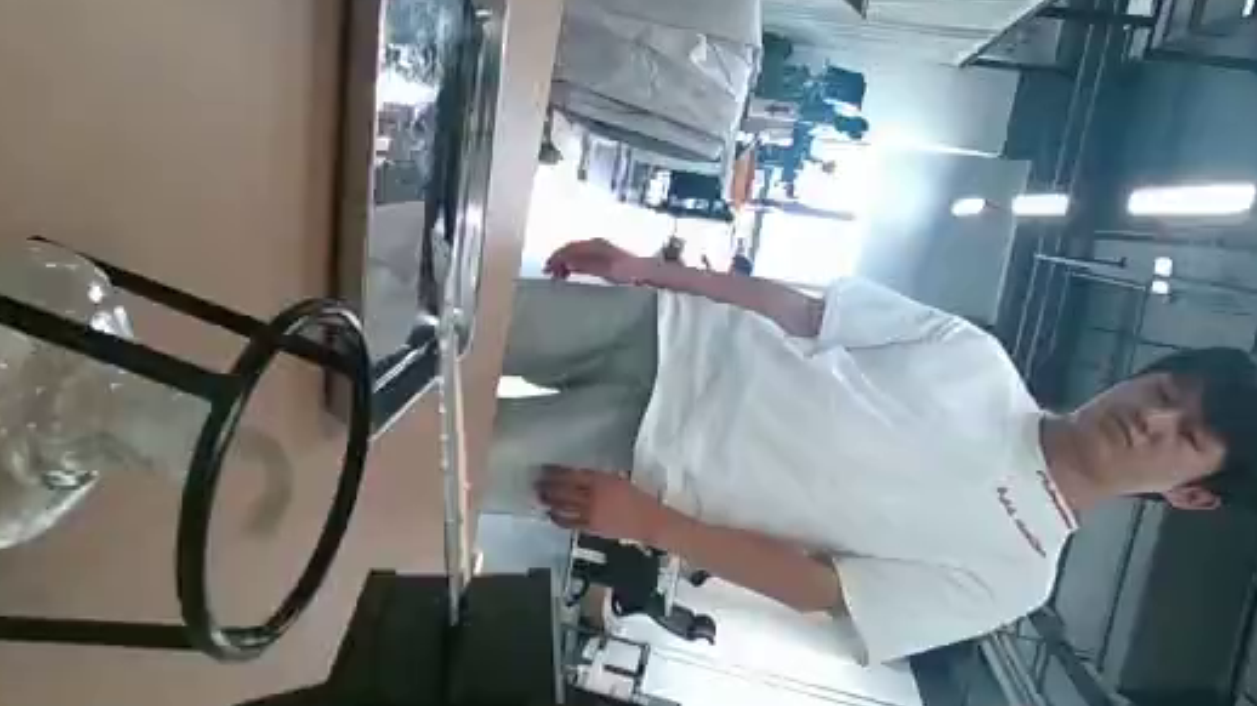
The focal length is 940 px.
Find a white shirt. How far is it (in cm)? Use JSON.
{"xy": [877, 442], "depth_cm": 116.7}
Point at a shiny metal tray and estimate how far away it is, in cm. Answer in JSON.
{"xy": [428, 18], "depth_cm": 55.8}
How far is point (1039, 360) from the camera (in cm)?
574.5
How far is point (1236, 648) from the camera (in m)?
3.837
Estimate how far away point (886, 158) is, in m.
5.814
